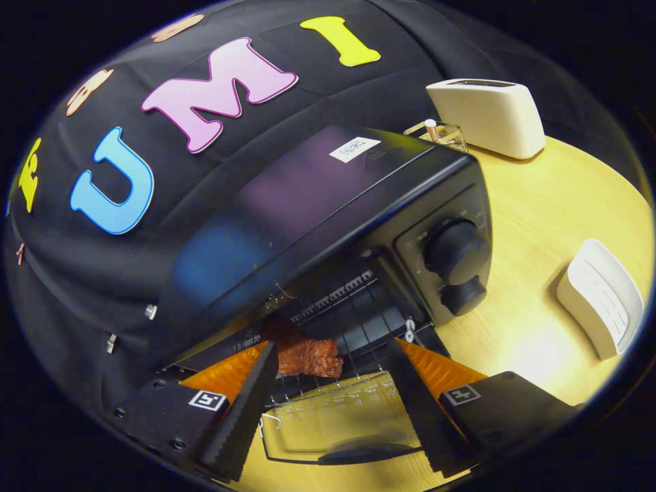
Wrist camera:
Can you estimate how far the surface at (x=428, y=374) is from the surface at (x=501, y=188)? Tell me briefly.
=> My estimate is 12.9in.
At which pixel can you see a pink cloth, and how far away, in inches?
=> The camera can't see the pink cloth from here.
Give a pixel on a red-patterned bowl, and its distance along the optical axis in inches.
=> I don't see the red-patterned bowl anywhere in the frame.
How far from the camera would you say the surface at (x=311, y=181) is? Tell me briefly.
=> About 5.7in.
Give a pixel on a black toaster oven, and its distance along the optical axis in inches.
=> (x=322, y=198), 4.8in
